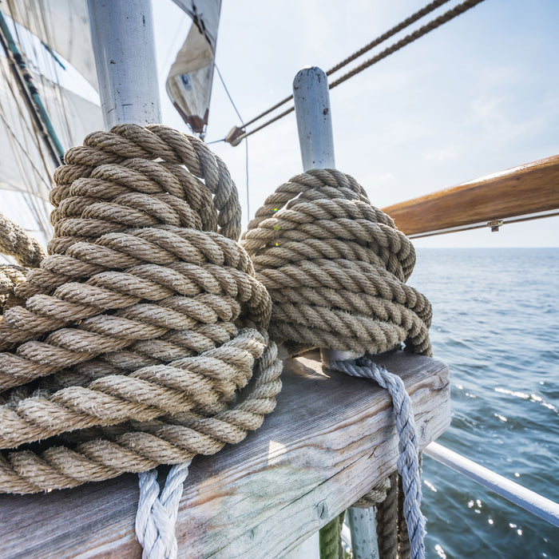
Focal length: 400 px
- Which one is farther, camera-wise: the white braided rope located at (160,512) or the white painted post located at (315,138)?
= white painted post
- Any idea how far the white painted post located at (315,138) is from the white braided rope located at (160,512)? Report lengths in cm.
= 34.6
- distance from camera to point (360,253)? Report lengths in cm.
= 33.7
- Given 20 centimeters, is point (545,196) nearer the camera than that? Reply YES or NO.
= NO.
